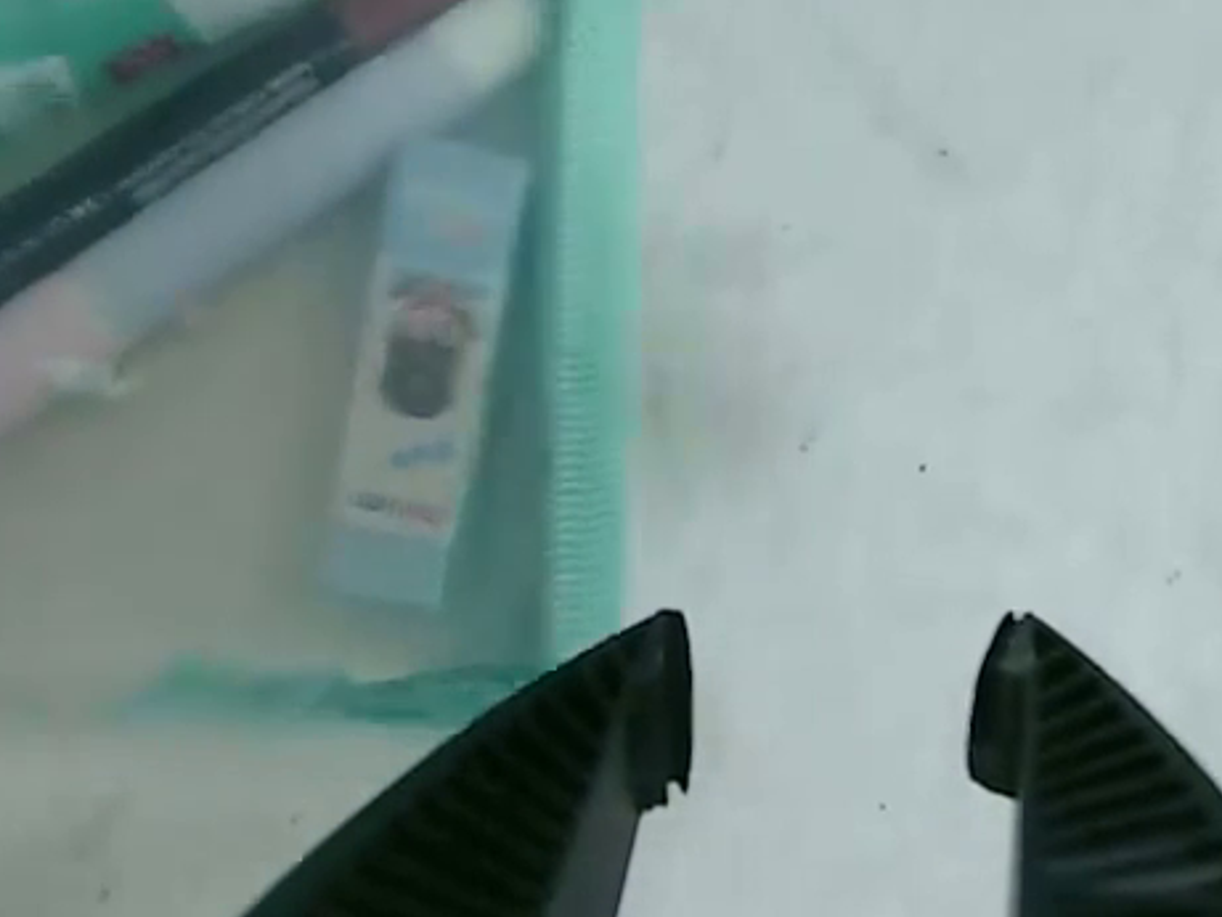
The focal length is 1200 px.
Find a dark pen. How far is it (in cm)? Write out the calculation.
Position in the image: (173, 144)
Opposite edges: (149, 104), (195, 172)
Size in the image = sqrt((195 - 149)**2 + (172 - 104)**2) = 82 px
True size ~ 1.2 cm
Depth = focal length * true size / size in the image = 1200 * 1.2 / 82 = 17.6 cm
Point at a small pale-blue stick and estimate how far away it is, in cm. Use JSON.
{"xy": [420, 375], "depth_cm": 17.9}
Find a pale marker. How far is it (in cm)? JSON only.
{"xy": [279, 189], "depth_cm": 17.7}
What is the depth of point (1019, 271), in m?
0.194
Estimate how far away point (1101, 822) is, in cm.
9.9
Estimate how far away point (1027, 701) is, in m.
0.118
